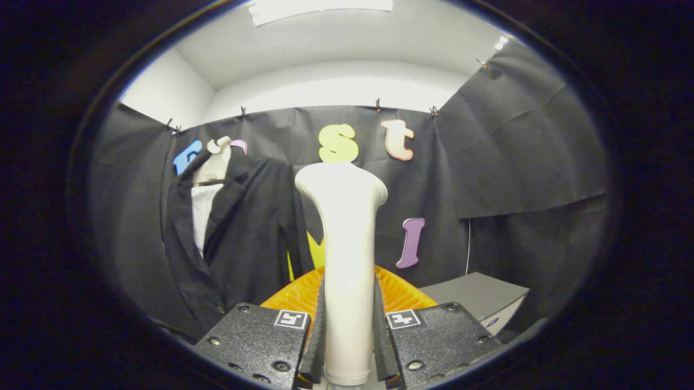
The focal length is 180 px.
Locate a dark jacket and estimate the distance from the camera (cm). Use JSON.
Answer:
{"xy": [244, 239], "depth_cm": 28.7}

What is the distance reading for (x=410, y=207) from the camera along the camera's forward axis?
85.8cm

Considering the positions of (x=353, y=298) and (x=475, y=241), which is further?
(x=475, y=241)

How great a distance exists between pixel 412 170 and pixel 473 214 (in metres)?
0.416

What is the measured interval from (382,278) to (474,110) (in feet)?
2.986

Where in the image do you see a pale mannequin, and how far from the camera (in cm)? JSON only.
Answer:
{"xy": [215, 159], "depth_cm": 33.3}

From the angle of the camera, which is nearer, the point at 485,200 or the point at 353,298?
the point at 353,298

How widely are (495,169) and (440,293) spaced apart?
1.972 feet

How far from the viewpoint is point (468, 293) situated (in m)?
0.374

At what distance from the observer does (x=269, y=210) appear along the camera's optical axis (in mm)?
322

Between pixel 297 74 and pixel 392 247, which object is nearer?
pixel 392 247

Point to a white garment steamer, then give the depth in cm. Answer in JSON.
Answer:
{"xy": [346, 244], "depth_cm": 12.0}

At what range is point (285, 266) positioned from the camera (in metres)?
0.298

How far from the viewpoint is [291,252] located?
32.0cm

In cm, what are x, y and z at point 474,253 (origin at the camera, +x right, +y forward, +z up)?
(68.7, 75.1, -35.6)

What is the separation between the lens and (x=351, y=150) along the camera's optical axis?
2.775ft

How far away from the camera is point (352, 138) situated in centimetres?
86.1

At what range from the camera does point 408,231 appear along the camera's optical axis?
0.844 metres

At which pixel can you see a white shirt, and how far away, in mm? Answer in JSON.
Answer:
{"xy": [203, 214], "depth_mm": 284}

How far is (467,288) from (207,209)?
79.2 cm

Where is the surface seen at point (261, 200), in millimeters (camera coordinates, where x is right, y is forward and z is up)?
(-185, 322, -6)
